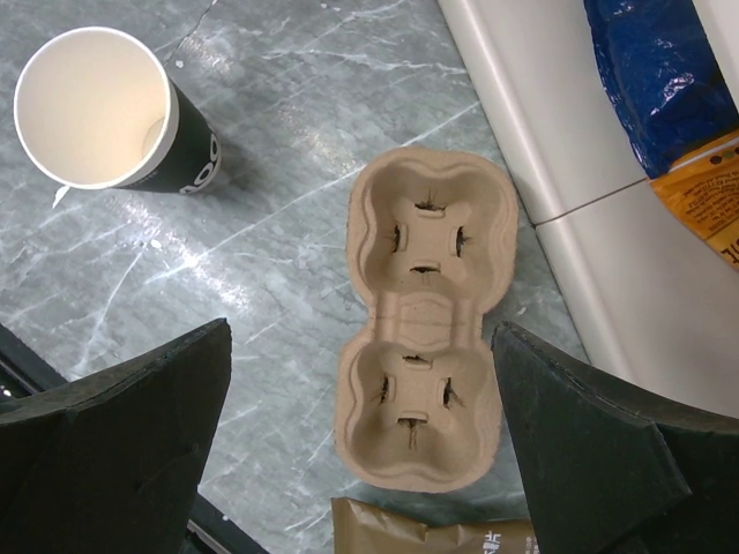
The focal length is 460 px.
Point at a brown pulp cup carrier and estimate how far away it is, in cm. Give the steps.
Position in the image: (425, 317)
Opposite edges: (412, 490), (438, 150)
Size in pixels = √((438 − 412)² + (490 − 150)²) = 341 px
Real size ≈ 21.4 cm
Distance = focal length × real size ÷ size in pixels = 460 × 21.4 ÷ 341 = 28.9 cm
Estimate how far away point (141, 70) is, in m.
0.259
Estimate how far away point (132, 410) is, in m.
0.089
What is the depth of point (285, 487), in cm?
36.1
